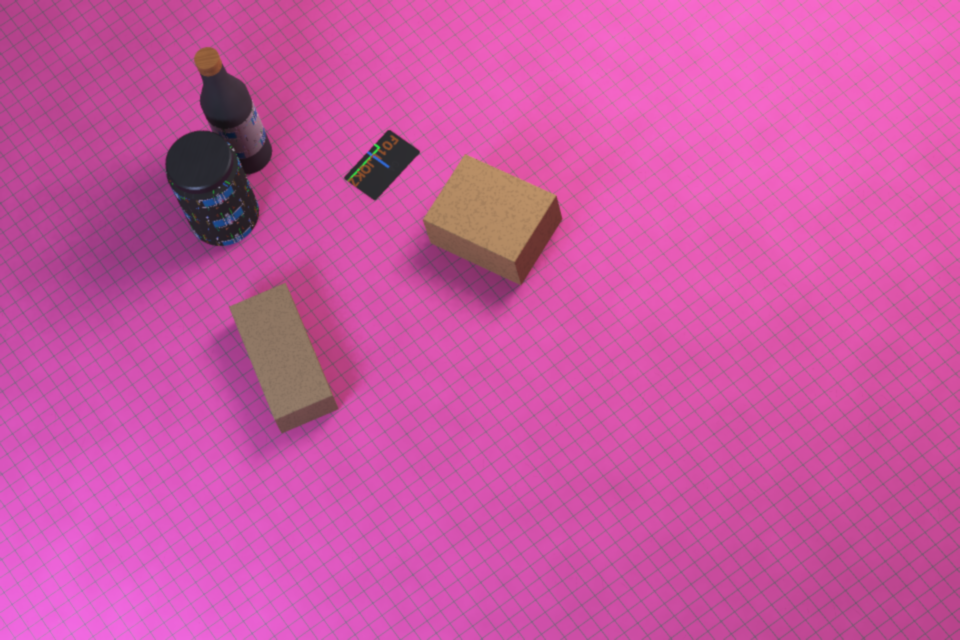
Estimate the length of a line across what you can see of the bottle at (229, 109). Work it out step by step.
Real size ≈ 5.8 cm
Edges: (207, 120), (251, 100)
Size in the image = √((251 - 207)² + (120 - 100)²) = 48 px
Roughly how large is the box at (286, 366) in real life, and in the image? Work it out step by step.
Real size ≈ 17.0 cm
Edges: (257, 295), (309, 421)
Size in the image = √((309 - 257)² + (421 - 295)²) = 136 px
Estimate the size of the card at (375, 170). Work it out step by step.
Real size ≈ 8.5 cm
Edges: (359, 189), (404, 140)
Size in the image = √((404 - 359)² + (189 - 140)²) = 67 px
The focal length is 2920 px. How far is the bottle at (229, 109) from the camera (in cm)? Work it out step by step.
Depth = focal length · real size / size in the image = 2920 · 5.8 / 48 = 352.8 cm
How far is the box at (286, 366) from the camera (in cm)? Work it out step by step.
Depth = focal length · real size / size in the image = 2920 · 17.0 / 136 = 365.0 cm
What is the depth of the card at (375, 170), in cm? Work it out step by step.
Depth = focal length · real size / size in the image = 2920 · 8.5 / 67 = 370.4 cm
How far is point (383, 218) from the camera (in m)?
3.565
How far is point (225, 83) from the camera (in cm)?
346.3
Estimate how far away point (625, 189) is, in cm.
353.4
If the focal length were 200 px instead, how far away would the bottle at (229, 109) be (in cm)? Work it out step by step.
Depth = focal length · real size / size in the image = 200 · 5.8 / 48 = 24.2 cm
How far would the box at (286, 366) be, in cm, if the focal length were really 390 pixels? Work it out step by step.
Depth = focal length · real size / size in the image = 390 · 17.0 / 136 = 48.8 cm
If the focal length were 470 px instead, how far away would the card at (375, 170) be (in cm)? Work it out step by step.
Depth = focal length · real size / size in the image = 470 · 8.5 / 67 = 59.6 cm
